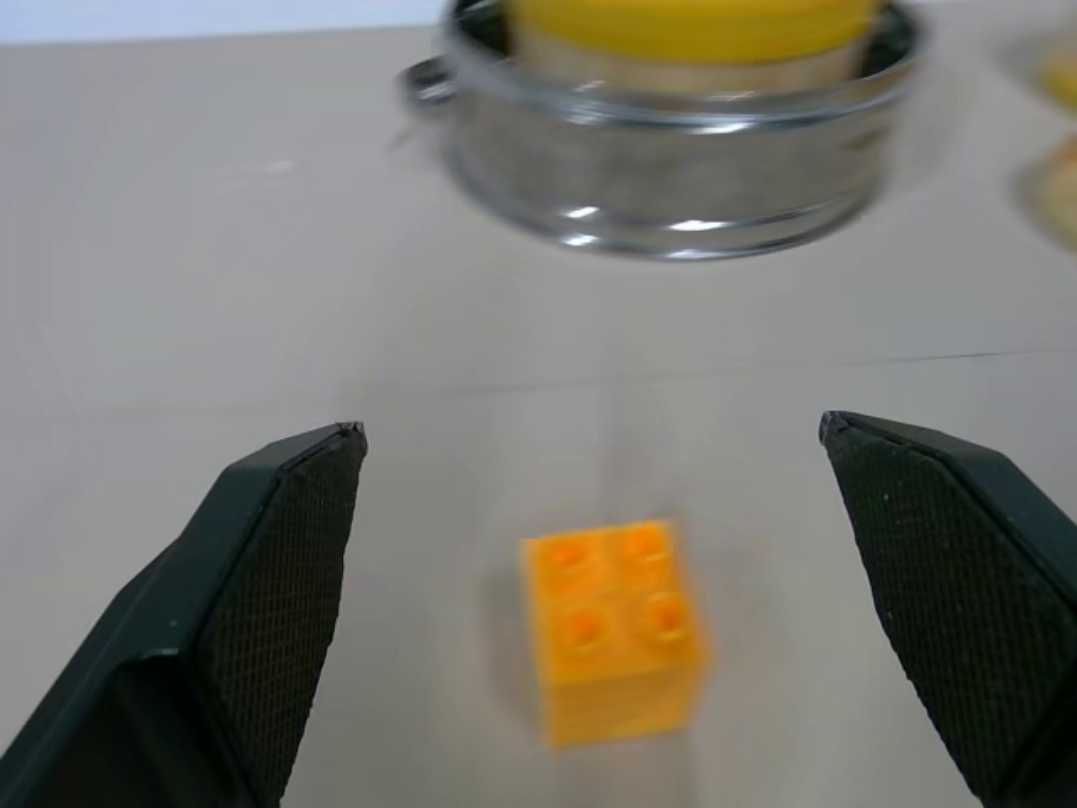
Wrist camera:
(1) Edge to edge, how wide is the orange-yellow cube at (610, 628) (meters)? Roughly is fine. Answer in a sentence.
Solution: Side to side, the width of the orange-yellow cube at (610, 628) is about 0.03 m.
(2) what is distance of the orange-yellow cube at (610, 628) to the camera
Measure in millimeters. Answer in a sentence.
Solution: From the viewpoint of this photo, the orange-yellow cube at (610, 628) is 131 mm away.
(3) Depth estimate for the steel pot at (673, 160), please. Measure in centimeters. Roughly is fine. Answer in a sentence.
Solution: In this image, the depth of the steel pot at (673, 160) is roughly 25 cm.
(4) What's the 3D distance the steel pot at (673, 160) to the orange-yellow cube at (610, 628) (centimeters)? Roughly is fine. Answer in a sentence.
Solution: As the crow flies, the steel pot at (673, 160) to the orange-yellow cube at (610, 628) is 19 cm.
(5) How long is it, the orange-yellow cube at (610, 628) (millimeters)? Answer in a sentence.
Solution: A ruler laid along the orange-yellow cube at (610, 628) would read about 46 mm.
